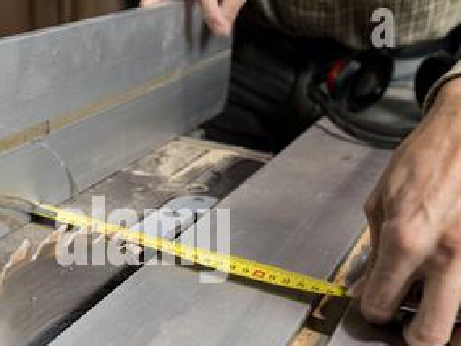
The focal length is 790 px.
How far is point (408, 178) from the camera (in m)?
0.376
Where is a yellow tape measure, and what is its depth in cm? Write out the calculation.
Location: (199, 254)
Opposite edges: (34, 209), (345, 296)
Apparent size = sqrt((345 - 34)^2 + (296 - 209)^2) = 323 px
Physical size ≈ 18.0 cm
Distance = focal length * physical size / apparent size = 790 * 18.0 / 323 = 44.0 cm
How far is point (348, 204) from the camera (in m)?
0.528
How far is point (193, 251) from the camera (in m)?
0.455
